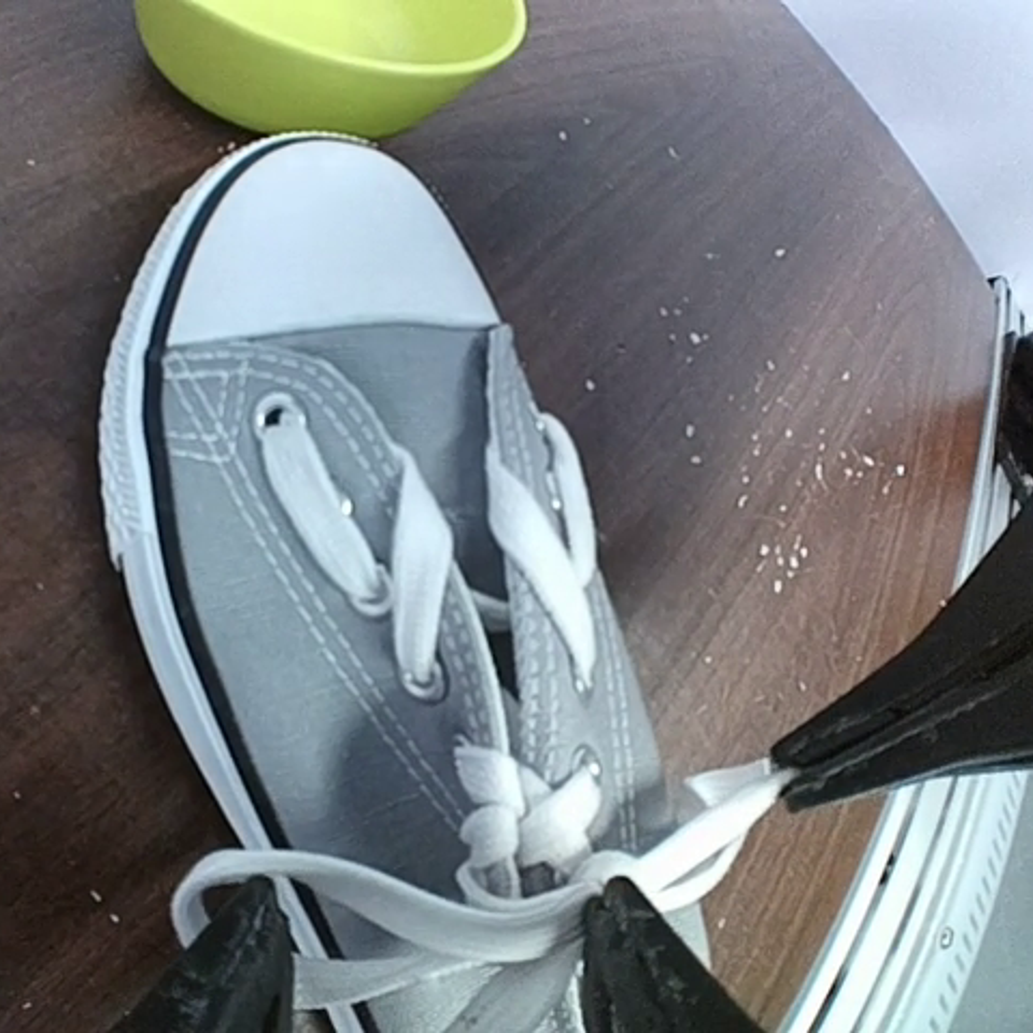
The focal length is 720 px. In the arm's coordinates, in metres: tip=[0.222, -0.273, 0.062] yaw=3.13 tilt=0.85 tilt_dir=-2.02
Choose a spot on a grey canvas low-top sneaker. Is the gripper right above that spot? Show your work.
Grey canvas low-top sneaker: pixel (349, 627)
Going straight down, the gripper lands at: (437, 914)
Error right in the image ≈ -0.009 m
Error up in the image ≈ 0.044 m
Image right, in the arm's axes = (cos(yaw), sin(yaw)) = (cos(3.13), sin(3.13)) = (-1.000, 0.012)
Image up, in the arm's axes = (-sin(yaw), cos(yaw)) = (-0.012, -1.000)
Move = error right * image right + error up * image up = -0.009 * (-1.000, 0.012) + 0.044 * (-0.012, -1.000) = (0.008, -0.044) m
New position = tip + move = (0.222, -0.273) + (0.008, -0.044) = (0.230, -0.317) m
Length of the move = sqrt(0.008^2 + (-0.044)^2) = 0.045 m
Lined up (within 0.02 m)? 0.045 >= 0.02, so no
